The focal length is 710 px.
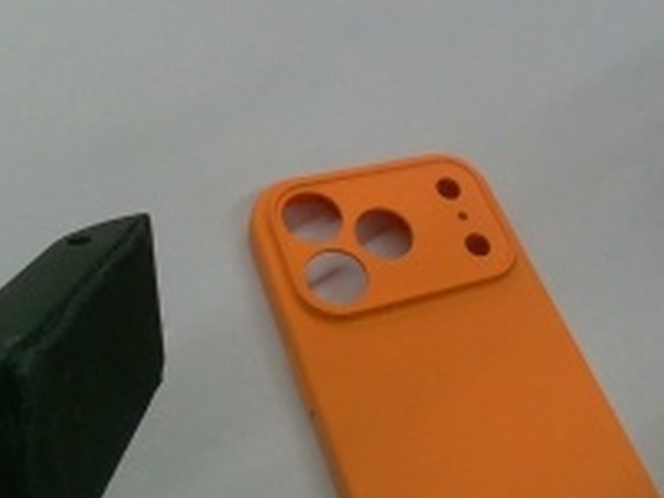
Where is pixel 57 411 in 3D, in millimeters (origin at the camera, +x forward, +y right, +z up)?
(66, -25, -15)

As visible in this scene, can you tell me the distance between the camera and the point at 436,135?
0.239m

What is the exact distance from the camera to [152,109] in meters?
0.223

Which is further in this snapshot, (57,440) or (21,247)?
(21,247)

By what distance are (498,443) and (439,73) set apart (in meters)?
0.139

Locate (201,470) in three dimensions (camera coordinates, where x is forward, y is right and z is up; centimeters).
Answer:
(16.8, -3.0, -5.2)

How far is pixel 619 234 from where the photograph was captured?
230 mm

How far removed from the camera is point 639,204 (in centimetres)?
23.8

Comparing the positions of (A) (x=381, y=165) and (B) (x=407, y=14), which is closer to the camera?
(A) (x=381, y=165)

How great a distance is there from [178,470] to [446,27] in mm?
187

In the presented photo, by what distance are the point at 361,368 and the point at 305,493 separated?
3.2cm

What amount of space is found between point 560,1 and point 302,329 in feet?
0.643

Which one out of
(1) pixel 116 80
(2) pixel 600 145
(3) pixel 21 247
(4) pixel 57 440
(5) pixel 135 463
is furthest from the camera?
(2) pixel 600 145

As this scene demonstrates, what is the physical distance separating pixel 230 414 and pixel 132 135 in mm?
91

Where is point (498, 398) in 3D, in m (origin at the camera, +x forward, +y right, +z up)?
(0.178, 0.043, -0.038)

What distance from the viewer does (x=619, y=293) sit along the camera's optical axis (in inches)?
8.55

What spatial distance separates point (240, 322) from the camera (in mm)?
190

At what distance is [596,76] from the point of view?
0.270 m

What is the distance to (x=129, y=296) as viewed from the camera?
3.21 inches

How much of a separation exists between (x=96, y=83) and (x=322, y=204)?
8.3 centimetres

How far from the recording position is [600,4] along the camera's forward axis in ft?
0.967

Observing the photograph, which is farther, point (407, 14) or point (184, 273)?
point (407, 14)

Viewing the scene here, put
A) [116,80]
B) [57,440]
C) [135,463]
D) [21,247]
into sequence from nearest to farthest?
[57,440] < [135,463] < [21,247] < [116,80]
